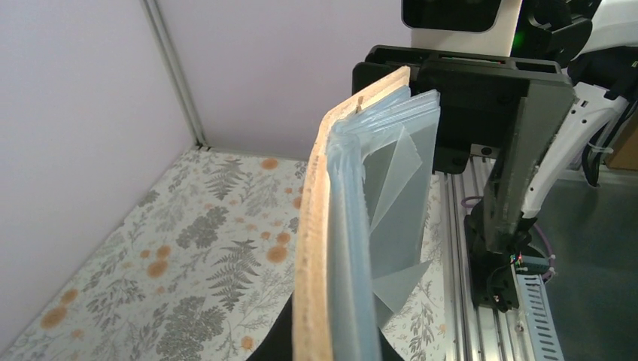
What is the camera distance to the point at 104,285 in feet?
2.035

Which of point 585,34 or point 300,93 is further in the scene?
point 300,93

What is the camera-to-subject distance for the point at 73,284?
0.625m

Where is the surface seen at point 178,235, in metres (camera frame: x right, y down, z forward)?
(-0.306, 0.122, 0.702)

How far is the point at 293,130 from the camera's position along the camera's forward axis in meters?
0.897

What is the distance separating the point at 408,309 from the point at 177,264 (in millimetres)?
448

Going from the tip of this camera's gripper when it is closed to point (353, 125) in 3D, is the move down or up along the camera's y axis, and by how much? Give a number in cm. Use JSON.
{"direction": "up", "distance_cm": 4.9}

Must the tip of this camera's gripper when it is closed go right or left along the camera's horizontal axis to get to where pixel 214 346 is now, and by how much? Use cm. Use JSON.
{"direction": "left", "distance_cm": 17.2}

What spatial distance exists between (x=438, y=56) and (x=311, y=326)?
0.166 m

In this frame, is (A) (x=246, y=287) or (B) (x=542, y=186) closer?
(B) (x=542, y=186)

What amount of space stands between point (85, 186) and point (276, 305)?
45.3cm

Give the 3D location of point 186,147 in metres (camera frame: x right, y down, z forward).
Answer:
(-0.392, -0.095, 0.950)

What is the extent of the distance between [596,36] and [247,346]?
59.7 centimetres

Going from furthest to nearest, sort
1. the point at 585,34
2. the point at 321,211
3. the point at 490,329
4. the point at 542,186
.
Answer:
the point at 490,329, the point at 542,186, the point at 585,34, the point at 321,211

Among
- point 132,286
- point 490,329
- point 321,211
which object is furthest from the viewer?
point 132,286

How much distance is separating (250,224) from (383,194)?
643 mm

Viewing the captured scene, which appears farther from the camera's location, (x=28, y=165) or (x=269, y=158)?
(x=269, y=158)

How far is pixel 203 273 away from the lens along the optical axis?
2.056ft

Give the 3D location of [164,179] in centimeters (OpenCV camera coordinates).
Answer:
(-40.7, 0.0, 84.7)

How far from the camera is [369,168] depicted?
93mm

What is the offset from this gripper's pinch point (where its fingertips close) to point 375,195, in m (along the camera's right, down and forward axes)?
(0.015, -0.030, 0.003)

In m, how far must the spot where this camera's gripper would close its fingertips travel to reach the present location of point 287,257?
0.563

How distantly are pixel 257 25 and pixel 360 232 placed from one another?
2.527 feet

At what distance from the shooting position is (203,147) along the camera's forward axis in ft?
3.171

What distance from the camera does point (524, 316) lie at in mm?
521

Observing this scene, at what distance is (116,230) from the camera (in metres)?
0.723

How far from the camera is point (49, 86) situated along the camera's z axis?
0.556 m
